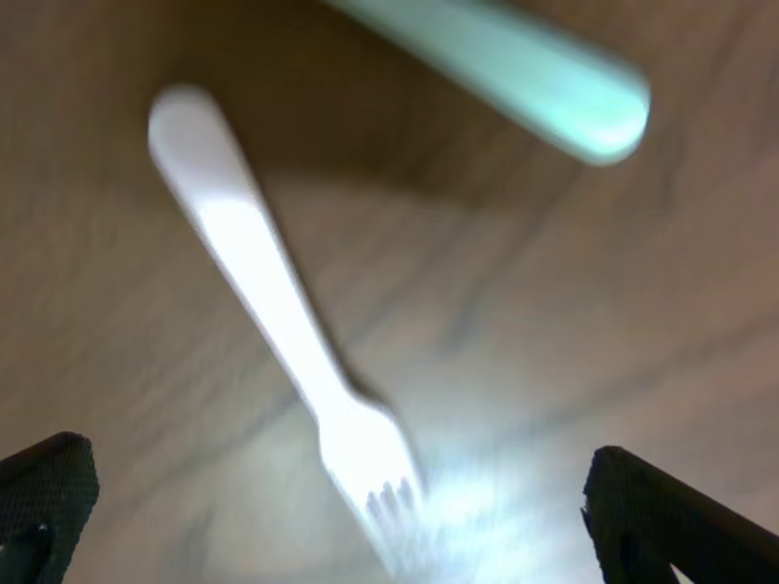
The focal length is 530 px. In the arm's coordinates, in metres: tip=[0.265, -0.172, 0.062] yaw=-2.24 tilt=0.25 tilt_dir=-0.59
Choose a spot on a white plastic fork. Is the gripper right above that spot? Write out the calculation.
White plastic fork: pixel (364, 451)
Spot straight below the gripper: (341, 357)
Offset right in the picture ~ 0.008 m
Offset up in the picture ~ -0.033 m
Picture right, in the arm's axes = (cos(yaw), sin(yaw)) = (cos(-2.24), sin(-2.24)) = (-0.620, -0.784)
Picture up, in the arm's axes = (-sin(yaw), cos(yaw)) = (0.784, -0.620)
Move = offset right * picture right + offset up * picture up = 0.008 * (-0.620, -0.784) + (-0.033) * (0.784, -0.620) = (-0.031, 0.014) m
Target = tip + move = (0.265, -0.172) + (-0.031, 0.014) = (0.234, -0.158) m
Distance to move = sqrt((-0.031)**2 + 0.014**2) = 0.034 m
Lined up (within 0.02 m)? 0.034 >= 0.02, so no
